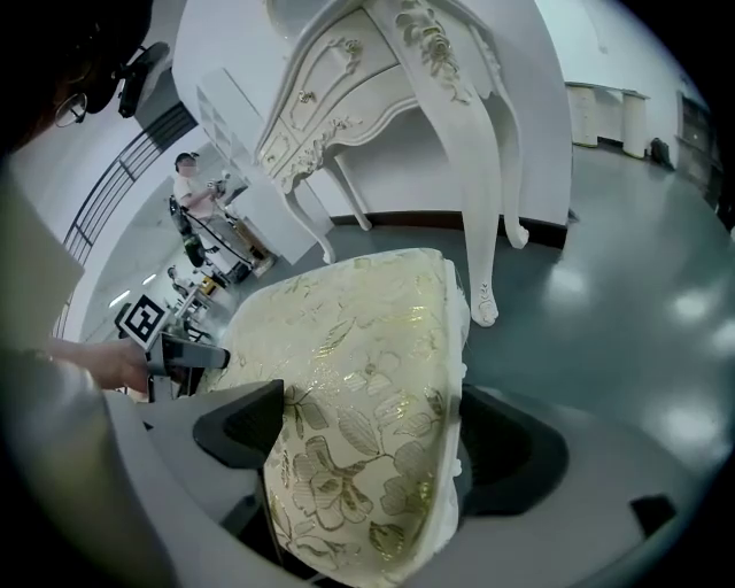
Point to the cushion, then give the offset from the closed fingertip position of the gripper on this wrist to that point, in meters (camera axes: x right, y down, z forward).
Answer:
(369, 378), offset (0.008, -0.004, -0.010)

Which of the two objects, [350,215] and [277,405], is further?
[350,215]

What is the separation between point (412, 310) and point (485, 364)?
44.0cm

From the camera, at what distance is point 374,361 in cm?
10.1

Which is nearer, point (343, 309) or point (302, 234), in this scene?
point (343, 309)

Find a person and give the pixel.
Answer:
(190,185)

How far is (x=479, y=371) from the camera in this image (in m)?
0.394

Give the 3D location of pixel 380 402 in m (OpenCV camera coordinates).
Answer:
(0.007, 0.059, 0.087)

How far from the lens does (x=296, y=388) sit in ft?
0.350

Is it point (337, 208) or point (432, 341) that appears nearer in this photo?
point (432, 341)

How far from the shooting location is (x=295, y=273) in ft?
4.588

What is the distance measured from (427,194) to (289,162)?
2.069ft

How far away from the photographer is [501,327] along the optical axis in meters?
0.423

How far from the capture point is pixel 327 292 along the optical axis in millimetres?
140

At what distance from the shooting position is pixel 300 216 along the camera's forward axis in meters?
0.883

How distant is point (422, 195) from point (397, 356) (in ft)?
2.996

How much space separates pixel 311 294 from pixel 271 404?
0.303 ft

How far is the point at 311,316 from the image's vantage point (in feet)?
0.439

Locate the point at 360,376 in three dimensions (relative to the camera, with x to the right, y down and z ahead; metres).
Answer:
(-0.005, 0.048, 0.099)
